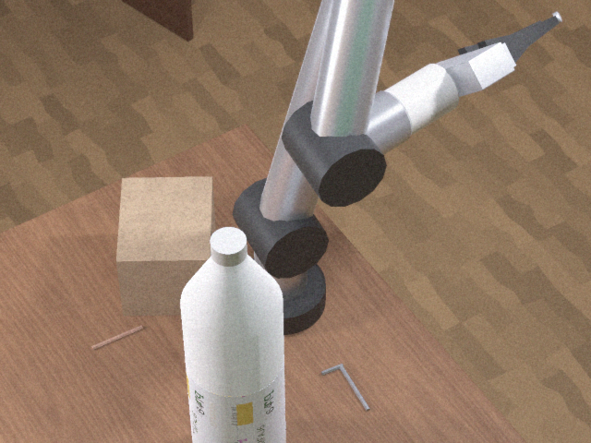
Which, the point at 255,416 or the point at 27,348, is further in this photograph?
the point at 27,348

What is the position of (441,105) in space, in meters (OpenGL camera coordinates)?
(0.134, 0.106, -1.624)

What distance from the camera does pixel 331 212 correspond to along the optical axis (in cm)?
298.9

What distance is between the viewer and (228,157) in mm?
1957

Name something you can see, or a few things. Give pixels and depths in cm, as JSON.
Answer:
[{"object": "box", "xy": [162, 240], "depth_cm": 175.9}, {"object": "bottle", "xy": [234, 347], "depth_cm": 149.3}]

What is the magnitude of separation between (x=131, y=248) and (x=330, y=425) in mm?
263

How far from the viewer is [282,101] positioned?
317.1 cm

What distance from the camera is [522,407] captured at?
8.905 feet

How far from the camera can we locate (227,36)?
329.0cm

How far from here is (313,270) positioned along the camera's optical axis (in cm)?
179.9

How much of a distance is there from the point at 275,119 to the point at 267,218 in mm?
1454

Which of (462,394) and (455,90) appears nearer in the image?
(455,90)

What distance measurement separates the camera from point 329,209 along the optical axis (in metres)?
2.994

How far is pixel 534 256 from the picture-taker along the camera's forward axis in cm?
292.0

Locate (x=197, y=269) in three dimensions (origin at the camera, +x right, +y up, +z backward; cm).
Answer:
(-9.7, -4.7, -175.2)

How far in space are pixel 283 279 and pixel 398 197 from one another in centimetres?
128.3

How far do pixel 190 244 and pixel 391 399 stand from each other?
0.250 meters
